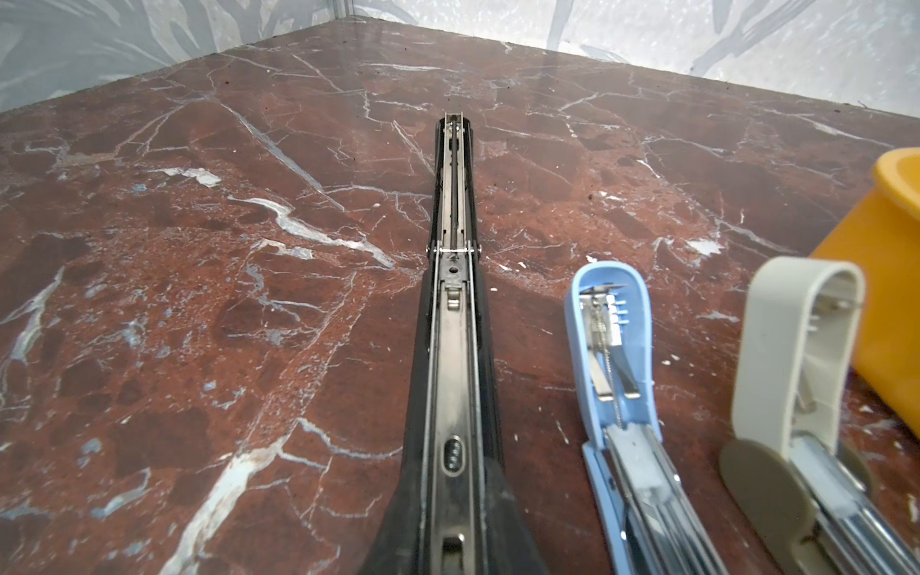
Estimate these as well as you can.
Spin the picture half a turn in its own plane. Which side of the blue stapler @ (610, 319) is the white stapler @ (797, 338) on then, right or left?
Left.
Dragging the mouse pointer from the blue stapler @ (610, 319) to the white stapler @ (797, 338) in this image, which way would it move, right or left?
Right.
